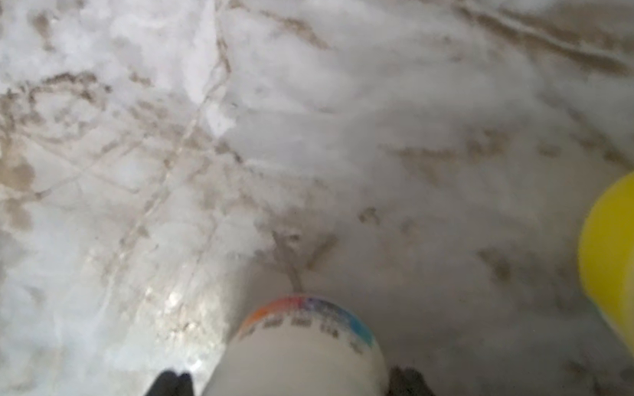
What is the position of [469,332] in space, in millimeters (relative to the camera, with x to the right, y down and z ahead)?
(30, 24, 110)

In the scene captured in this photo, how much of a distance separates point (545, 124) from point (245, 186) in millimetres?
61

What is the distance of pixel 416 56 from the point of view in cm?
10.0

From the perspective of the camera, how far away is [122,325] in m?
0.121

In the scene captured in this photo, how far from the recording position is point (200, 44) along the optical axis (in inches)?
4.17

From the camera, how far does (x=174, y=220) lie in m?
0.114

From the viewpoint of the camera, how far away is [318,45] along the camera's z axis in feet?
0.337

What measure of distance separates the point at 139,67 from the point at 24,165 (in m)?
0.036

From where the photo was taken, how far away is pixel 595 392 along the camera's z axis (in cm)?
10.8

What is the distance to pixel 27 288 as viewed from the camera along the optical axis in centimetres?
12.3

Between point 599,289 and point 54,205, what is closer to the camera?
point 599,289

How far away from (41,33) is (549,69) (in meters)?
0.108

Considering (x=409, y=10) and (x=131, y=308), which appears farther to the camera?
(x=131, y=308)

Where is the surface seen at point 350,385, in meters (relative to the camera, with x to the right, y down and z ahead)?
(0.005, 0.027, 0.088)

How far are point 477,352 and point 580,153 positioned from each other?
0.136 ft

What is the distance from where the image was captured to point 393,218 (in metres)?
0.107

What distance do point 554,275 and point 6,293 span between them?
0.396 ft

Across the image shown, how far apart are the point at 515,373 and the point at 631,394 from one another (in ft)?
0.068

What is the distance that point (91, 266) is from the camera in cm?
11.9

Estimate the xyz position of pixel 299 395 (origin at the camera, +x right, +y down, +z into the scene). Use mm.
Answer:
(-3, 27, 83)

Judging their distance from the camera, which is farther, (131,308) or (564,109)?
(131,308)
